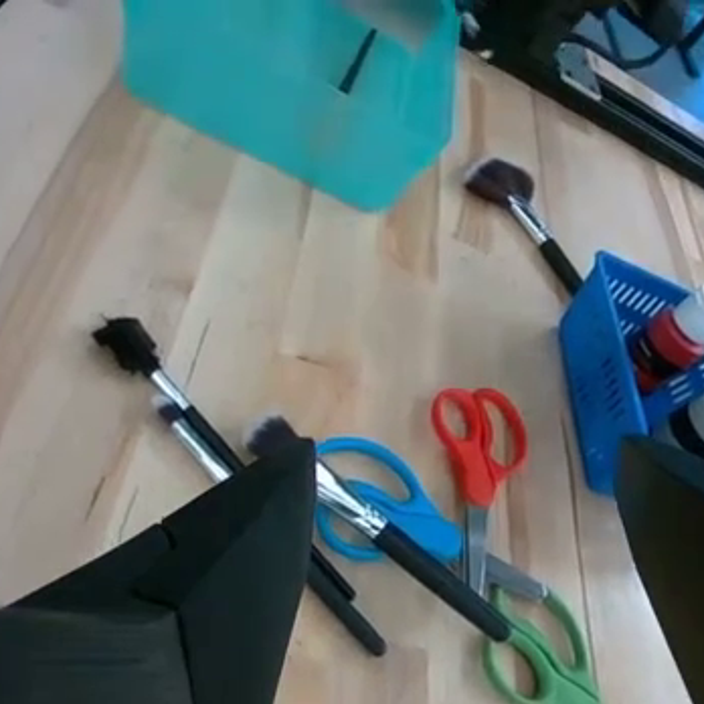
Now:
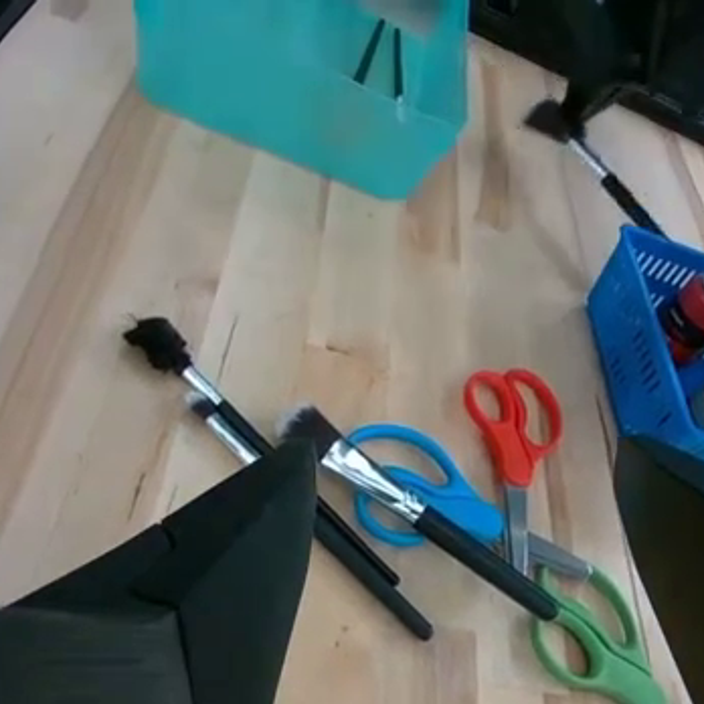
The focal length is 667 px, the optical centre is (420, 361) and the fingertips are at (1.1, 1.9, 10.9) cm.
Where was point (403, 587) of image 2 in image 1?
[359, 603]
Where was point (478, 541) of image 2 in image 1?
[436, 559]
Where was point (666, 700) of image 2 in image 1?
out of view
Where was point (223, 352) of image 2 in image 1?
[192, 358]
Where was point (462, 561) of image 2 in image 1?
[419, 578]
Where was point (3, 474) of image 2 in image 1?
out of view
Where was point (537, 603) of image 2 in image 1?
[490, 624]
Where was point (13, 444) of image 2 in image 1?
out of view
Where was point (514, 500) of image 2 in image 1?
[475, 520]
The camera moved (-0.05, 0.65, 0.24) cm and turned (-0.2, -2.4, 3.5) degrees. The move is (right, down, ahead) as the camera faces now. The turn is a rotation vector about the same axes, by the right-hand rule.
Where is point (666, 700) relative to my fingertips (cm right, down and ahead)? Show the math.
Same point in image 1: out of view, so can't triangulate
Depth ≈ 28.4 cm
Right of the camera ≈ 10.6 cm
Down from the camera ≈ 14.6 cm
Offset = (right, down, depth) - fingertips = (10.6, 14.6, 28.4) - (1.1, 1.9, 10.9) = (9.5, 12.7, 17.5) cm
Is that point where the fingertips would close? no
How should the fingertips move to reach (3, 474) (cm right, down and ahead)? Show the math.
Same point in image 1: out of view, so can't triangulate
Depth ≈ 22.8 cm
Right of the camera ≈ -14.5 cm
Down from the camera ≈ 3.9 cm
Offset = (right, down, depth) - fingertips = (-14.5, 3.9, 22.8) - (1.1, 1.9, 10.9) = (-15.6, 2.0, 11.9) cm
Is that point where the fingertips would close? no
